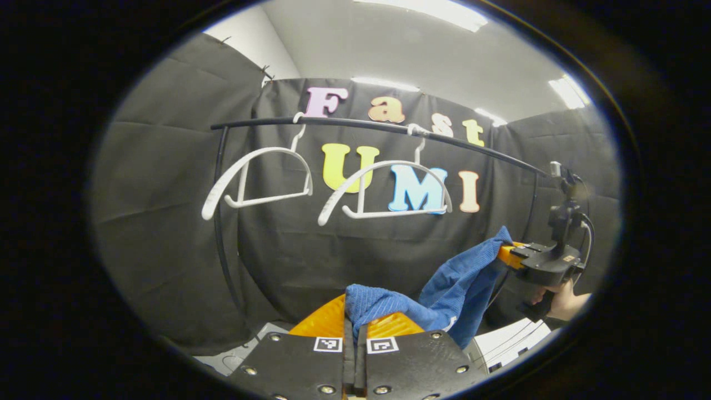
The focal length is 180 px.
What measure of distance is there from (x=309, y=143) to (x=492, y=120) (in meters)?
1.46

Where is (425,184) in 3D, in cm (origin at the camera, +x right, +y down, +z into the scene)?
(41.3, -12.6, 98.2)

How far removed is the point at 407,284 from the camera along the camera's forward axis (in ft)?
3.19

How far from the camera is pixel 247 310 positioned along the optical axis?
868mm

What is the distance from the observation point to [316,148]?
100.5 cm

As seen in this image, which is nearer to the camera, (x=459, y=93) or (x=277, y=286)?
(x=277, y=286)

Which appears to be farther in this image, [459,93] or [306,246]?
[459,93]

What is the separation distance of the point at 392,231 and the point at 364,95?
1.02 metres

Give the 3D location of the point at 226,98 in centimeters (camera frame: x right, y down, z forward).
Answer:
(-79.6, -73.5, 67.5)

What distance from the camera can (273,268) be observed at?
971 mm

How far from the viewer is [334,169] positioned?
1.03 meters

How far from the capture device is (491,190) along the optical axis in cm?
94.6

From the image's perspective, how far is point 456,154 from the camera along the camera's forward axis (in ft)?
3.15

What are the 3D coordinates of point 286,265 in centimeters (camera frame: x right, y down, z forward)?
(-42.7, 43.5, 97.5)

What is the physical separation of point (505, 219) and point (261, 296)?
1882mm

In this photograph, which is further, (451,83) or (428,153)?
(451,83)

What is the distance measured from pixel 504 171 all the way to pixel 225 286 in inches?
81.40

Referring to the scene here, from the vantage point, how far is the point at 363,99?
1.00 meters

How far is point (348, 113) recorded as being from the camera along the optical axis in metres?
1.03

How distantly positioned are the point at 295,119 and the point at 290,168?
29.42 inches

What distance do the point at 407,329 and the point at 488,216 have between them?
122.8 centimetres
